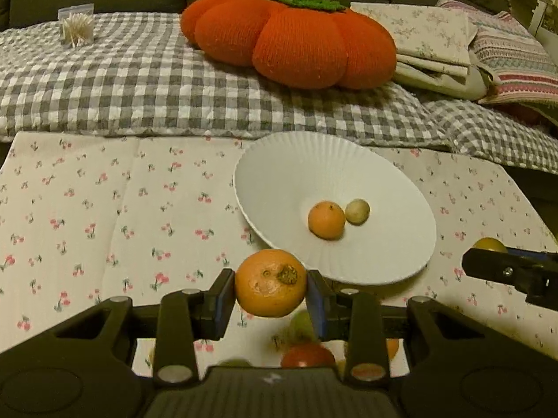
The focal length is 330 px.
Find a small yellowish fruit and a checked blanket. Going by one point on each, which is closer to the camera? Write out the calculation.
Small yellowish fruit: pixel (357, 211), depth ~ 32.9 cm
Checked blanket: pixel (121, 80), depth ~ 38.7 cm
Comparison: 32.9 < 38.7
Closer: small yellowish fruit
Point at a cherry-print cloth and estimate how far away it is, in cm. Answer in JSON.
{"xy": [99, 221], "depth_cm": 28.8}
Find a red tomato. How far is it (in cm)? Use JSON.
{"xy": [307, 356], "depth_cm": 19.6}
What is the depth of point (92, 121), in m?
0.370
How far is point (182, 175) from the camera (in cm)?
35.9
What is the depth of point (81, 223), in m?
0.281
